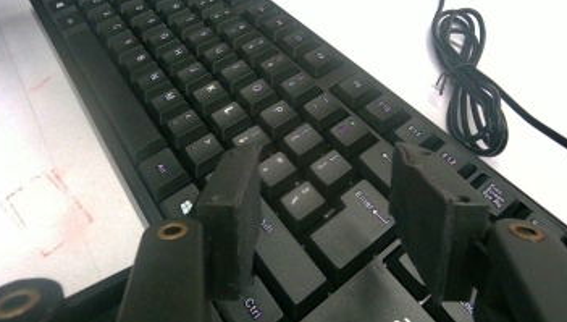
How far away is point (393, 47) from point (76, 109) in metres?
0.196

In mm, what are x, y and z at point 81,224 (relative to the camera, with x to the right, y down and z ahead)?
(-92, 29, 163)

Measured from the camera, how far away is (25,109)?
0.207 m

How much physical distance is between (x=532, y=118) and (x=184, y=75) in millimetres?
165

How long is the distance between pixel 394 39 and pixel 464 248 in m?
0.190

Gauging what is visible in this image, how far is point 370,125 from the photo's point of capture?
16.4cm

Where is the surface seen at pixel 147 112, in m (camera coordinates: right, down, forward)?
(-0.069, -0.025, 0.181)

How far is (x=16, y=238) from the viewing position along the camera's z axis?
0.527 ft

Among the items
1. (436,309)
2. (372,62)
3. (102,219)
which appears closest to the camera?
(436,309)

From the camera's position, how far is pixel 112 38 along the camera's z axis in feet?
0.688

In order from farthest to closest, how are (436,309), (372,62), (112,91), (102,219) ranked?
(372,62) > (112,91) > (102,219) > (436,309)

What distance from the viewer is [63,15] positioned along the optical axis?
8.97 inches

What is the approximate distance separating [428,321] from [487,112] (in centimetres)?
10.2

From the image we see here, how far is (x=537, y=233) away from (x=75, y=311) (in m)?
0.083

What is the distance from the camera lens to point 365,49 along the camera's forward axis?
0.224 m

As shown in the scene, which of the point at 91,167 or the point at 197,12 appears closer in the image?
the point at 91,167

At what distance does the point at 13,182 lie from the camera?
178 mm

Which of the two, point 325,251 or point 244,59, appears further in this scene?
point 244,59

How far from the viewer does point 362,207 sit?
13.7 centimetres

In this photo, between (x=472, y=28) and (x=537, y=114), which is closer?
(x=537, y=114)

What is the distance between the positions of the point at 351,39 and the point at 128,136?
0.150 m

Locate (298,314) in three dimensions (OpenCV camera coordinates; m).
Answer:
(0.005, 0.052, 0.121)

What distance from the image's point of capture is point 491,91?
16.7 cm
